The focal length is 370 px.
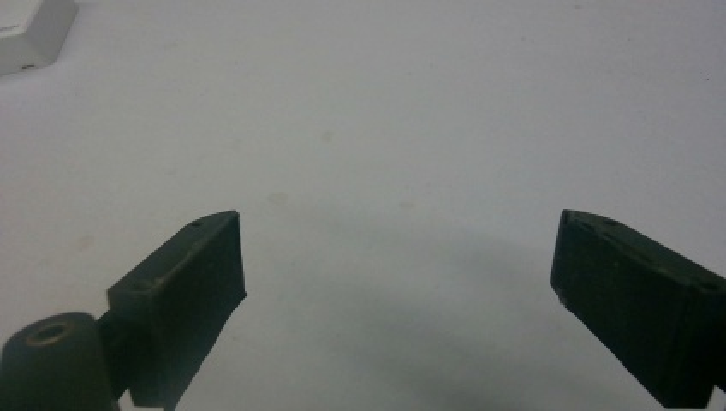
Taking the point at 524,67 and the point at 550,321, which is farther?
the point at 524,67

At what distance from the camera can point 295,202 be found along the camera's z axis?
169 mm

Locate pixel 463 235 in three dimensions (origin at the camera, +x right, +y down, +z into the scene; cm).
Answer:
(4.1, 1.2, 15.0)

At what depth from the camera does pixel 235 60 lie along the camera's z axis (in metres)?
0.253

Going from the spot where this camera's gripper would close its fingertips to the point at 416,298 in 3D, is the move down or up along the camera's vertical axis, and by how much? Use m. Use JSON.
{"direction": "down", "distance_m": 0.028}

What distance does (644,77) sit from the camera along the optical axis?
19.9cm

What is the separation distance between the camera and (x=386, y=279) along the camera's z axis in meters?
0.142

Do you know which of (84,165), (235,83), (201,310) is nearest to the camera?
(201,310)

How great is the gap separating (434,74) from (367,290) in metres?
0.140

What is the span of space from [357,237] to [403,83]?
0.107 m

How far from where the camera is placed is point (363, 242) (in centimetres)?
15.3

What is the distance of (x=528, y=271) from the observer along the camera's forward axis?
0.138 m

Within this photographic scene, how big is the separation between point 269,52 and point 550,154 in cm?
18.9

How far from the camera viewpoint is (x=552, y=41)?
0.228 metres

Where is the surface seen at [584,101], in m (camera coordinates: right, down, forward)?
(0.115, -0.053, 0.191)

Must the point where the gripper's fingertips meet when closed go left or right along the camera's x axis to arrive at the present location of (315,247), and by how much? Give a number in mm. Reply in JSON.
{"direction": "left", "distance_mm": 28}

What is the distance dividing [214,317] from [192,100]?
7.27 inches

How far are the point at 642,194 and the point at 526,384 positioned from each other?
0.097m

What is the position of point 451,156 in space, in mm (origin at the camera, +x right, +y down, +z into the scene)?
(42, -23, 177)

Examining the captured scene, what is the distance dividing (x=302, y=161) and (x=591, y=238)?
135 millimetres

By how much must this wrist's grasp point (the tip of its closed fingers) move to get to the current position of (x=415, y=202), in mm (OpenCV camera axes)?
(14, -7, 50)

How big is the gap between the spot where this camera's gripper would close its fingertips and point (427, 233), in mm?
44

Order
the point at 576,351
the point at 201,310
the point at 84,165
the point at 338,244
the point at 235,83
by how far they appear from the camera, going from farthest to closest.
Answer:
the point at 235,83
the point at 84,165
the point at 338,244
the point at 576,351
the point at 201,310

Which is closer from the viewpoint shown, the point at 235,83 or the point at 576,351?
the point at 576,351

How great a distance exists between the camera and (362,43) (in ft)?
0.819

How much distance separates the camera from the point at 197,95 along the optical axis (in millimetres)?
232
